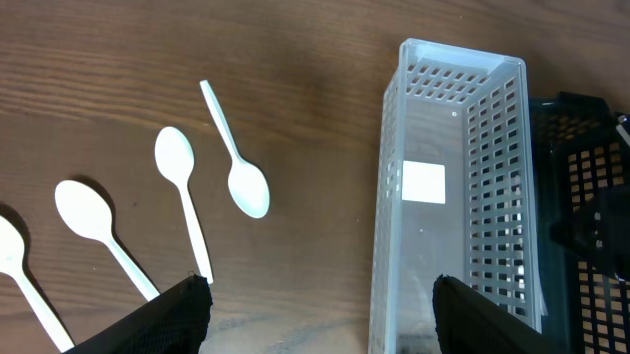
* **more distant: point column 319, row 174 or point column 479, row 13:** Point column 479, row 13
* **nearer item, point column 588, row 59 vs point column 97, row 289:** Point column 97, row 289
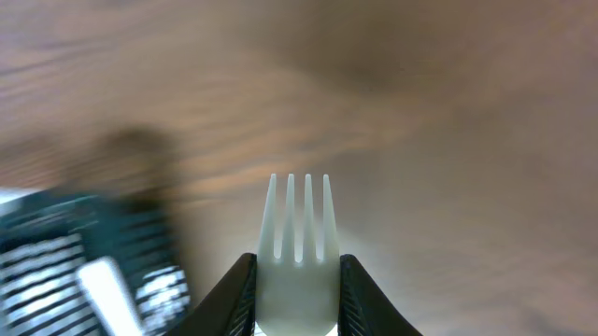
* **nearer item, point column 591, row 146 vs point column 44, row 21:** Point column 591, row 146
